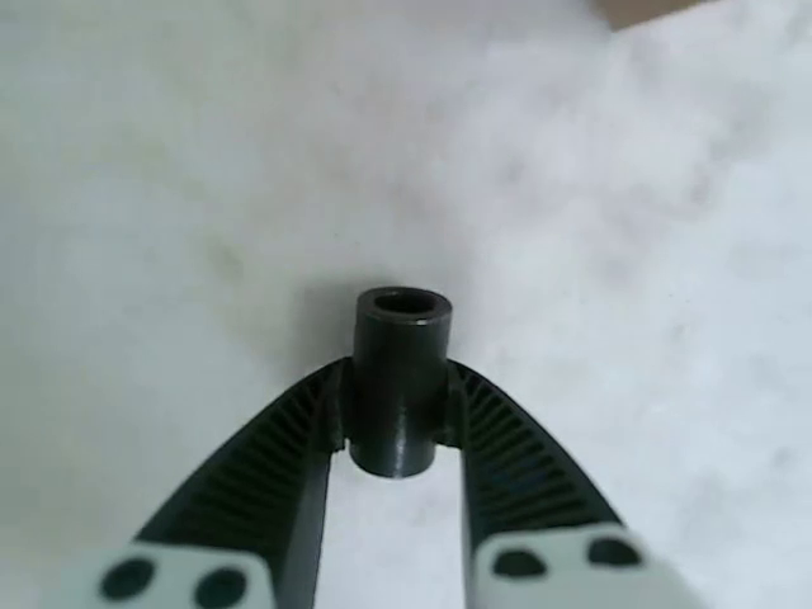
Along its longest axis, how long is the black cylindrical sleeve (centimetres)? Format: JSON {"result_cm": 3.9}
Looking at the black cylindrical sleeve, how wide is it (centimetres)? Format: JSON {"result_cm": 1.9}
